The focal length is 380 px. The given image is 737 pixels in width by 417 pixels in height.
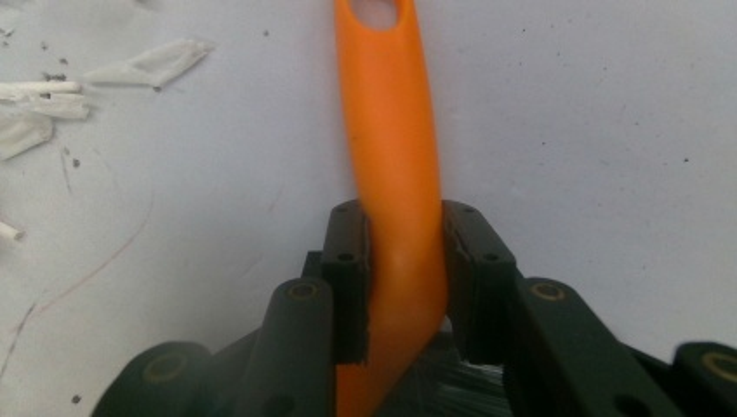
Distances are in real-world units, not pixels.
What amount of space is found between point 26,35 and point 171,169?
0.192ft

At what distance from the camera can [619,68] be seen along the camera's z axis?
122 mm

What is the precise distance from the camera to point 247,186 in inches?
4.27

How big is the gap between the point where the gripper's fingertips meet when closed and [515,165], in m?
0.041

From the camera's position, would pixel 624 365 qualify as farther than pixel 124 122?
No

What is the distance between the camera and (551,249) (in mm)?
112

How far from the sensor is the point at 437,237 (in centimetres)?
8.4

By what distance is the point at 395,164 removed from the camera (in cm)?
8.3

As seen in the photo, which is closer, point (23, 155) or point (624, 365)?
point (624, 365)

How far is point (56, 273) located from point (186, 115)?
0.056 metres

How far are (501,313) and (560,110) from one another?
7.9 centimetres

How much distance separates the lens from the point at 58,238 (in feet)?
0.338

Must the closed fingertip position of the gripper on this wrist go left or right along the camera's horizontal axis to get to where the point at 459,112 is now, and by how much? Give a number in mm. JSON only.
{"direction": "right", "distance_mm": 19}

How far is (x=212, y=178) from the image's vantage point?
10.8 cm

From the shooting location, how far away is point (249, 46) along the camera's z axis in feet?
0.375

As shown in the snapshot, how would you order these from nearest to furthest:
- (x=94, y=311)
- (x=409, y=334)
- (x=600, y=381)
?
(x=600, y=381)
(x=409, y=334)
(x=94, y=311)

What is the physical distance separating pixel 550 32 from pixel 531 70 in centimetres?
1.5

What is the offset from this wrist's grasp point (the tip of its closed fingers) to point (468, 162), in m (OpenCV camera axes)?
(0.021, -0.020, 0.002)

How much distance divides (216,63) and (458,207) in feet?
0.273

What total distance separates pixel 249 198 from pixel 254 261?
0.018 metres

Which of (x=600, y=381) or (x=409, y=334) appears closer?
(x=600, y=381)

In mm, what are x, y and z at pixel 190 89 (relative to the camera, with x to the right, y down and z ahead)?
(-53, -35, 111)

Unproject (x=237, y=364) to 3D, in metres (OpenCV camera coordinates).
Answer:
(-0.021, 0.025, 0.060)

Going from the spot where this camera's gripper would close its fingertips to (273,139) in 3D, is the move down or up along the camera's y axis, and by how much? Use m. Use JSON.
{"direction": "up", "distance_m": 0.027}

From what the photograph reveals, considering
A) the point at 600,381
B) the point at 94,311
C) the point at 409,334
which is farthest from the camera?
the point at 94,311

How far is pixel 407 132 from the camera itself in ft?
0.275

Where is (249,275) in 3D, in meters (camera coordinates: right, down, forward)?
(-0.033, 0.019, 0.105)
